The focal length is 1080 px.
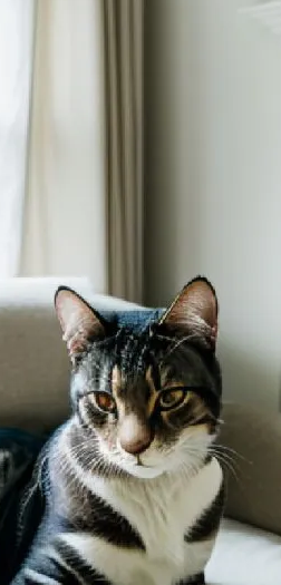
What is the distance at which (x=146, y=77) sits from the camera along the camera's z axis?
3321 millimetres

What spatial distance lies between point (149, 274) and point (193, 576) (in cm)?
167

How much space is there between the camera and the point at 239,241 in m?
3.03

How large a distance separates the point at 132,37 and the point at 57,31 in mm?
262

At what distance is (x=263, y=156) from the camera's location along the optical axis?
292 cm

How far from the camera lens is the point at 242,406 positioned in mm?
2597

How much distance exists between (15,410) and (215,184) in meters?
1.13

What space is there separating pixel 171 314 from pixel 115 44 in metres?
1.73

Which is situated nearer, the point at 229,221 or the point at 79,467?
the point at 79,467

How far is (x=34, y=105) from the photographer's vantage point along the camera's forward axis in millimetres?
3044

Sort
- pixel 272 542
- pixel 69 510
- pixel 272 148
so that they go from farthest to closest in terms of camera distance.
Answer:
pixel 272 148 → pixel 272 542 → pixel 69 510

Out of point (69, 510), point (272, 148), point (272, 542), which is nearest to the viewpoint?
point (69, 510)

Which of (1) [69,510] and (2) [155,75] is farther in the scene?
(2) [155,75]

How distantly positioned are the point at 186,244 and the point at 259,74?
566 millimetres

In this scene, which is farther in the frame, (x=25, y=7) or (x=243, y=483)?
(x=25, y=7)

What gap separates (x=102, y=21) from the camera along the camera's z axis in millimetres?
3107

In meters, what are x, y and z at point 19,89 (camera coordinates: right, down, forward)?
(-0.34, -0.57, 2.99)

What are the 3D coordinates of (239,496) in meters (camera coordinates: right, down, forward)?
(0.22, 0.45, 2.41)

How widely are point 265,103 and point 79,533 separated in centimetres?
158

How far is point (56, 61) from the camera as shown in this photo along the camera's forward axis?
10.0 feet

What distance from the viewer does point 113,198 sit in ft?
10.4

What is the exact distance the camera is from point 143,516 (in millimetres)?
1676

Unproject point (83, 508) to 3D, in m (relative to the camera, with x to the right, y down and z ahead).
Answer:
(-0.09, 0.34, 1.68)
